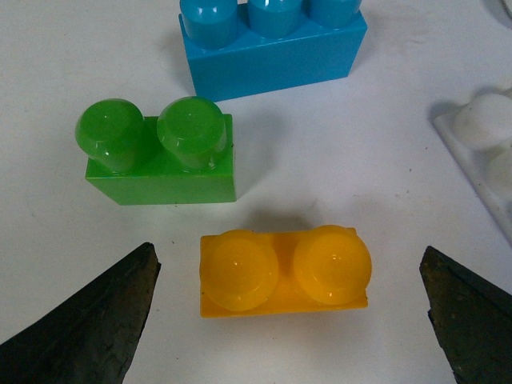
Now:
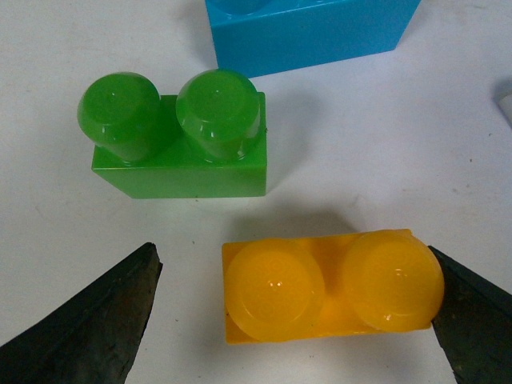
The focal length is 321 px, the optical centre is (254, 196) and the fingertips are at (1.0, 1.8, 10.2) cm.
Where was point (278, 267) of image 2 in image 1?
[242, 250]
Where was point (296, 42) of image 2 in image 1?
[261, 71]
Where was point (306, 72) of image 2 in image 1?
[271, 95]
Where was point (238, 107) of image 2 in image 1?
[208, 127]
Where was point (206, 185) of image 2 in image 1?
[184, 192]
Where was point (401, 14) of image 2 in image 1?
[351, 46]
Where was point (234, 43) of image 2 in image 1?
[208, 72]
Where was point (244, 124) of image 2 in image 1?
[212, 140]
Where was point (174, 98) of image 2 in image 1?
[156, 119]
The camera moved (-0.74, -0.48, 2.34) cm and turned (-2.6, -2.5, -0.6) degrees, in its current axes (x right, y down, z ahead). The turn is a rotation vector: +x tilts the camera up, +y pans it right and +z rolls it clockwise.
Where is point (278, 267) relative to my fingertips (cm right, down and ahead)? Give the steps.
Match in image 1: (242, 250)
Lens distortion: small
Corrected for the turn = (242, 250) rotated by (2.6, 2.5, 0.6) degrees = (256, 235)
Shift in y = 235 - 267 = -32 px
Pixels from centre = 235 - 196 = 39 px
Depth = (focal length × move down - pixels from centre × move ahead) / shift = (321 × (-0.48) - 39 × 2.34) / (-32) = (-154.08 - 91.26) / (-32) = -245.34 / (-32) = 7.7 cm
Right of the camera = (x - centre x) × depth / focal length = (278 - 254) × 7.7 / 321 = 0.6 cm
Down from the camera = (y - centre y) × depth / focal length = (267 - 196) × 7.7 / 321 = 1.7 cm
From the fingertips = (right, down, depth) - fingertips = (0.6, 1.7, 7.7) - (1.0, 1.8, 10.2) = (-0.4, -0.1, -2.5) cm
Would closing now pinch that exact spot? maybe
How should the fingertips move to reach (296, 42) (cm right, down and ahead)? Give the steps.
Match in image 1: (261, 71)
Lens distortion: small
Corrected for the turn = (261, 71) rotated by (2.6, 2.5, 0.6) degrees = (277, 54)
Shift in x = 277 - 296 = -19 px
Pixels from centre = 277 - 254 = 23 px
Depth = (focal length × move right - pixels from centre × move ahead) / shift = (321 × (-0.74) - 23 × 2.34) / (-19) = (-237.54 - 53.82) / (-19) = -291.36 / (-19) = 15.3 cm
Right of the camera = (x - centre x) × depth / focal length = (296 - 254) × 15.3 / 321 = 2.0 cm
Down from the camera = (y - centre y) × depth / focal length = (42 - 196) × 15.3 / 321 = -7.3 cm
From the fingertips = (right, down, depth) - fingertips = (2.0, -7.3, 15.3) - (1.0, 1.8, 10.2) = (1.0, -9.1, 5.1) cm
Would closing now pinch that exact spot? no
